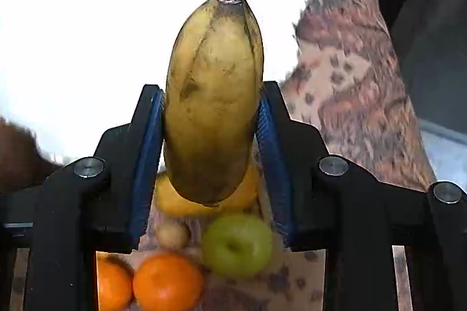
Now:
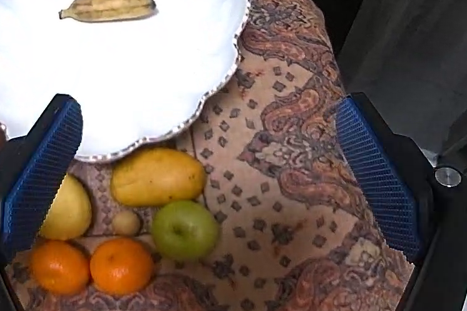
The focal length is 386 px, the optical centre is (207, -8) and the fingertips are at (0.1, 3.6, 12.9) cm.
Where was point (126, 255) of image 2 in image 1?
[173, 272]
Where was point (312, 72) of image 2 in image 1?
[370, 62]
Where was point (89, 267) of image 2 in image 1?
[131, 285]
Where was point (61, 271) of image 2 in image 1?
[101, 289]
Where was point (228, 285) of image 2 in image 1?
[284, 300]
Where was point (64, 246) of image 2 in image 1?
[106, 263]
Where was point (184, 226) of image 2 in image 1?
[240, 240]
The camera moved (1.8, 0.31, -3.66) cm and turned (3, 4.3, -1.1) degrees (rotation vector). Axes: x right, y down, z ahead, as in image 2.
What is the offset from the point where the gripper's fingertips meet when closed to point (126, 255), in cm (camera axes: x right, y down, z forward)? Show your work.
Match in image 1: (173, 272)
Lens distortion: too large to triangulate
Estimated depth ≈ 22.5 cm
Right of the camera ≈ -5.8 cm
Down from the camera ≈ 18.8 cm
Offset = (right, down, depth) - fingertips = (-5.8, 18.8, 22.5) - (0.1, 3.6, 12.9) = (-5.9, 15.2, 9.6) cm
If I closed now, would that point be between the fingertips? no
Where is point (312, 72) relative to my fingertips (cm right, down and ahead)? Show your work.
Match in image 1: (370, 62)
Lens distortion: too large to triangulate
Estimated depth ≈ 36.7 cm
Right of the camera ≈ 10.3 cm
Down from the camera ≈ 8.0 cm
Offset = (right, down, depth) - fingertips = (10.3, 8.0, 36.7) - (0.1, 3.6, 12.9) = (10.2, 4.4, 23.8) cm
If I closed now, would that point be between the fingertips? no
